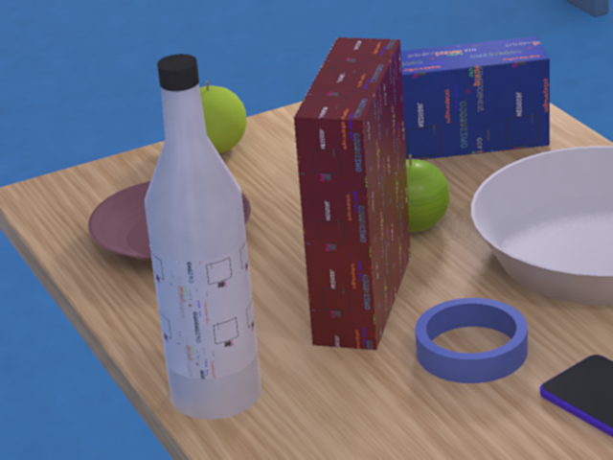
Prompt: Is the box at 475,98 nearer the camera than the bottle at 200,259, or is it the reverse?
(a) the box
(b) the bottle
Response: (b)

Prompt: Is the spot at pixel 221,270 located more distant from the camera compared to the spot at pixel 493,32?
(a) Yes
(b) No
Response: (b)

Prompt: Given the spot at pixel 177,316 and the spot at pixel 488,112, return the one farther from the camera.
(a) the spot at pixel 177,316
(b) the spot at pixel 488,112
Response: (b)

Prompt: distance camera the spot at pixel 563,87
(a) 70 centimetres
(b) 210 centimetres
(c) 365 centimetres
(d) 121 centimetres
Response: (c)

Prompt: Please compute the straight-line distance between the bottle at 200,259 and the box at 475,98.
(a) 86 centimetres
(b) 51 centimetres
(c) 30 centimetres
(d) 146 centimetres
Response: (b)

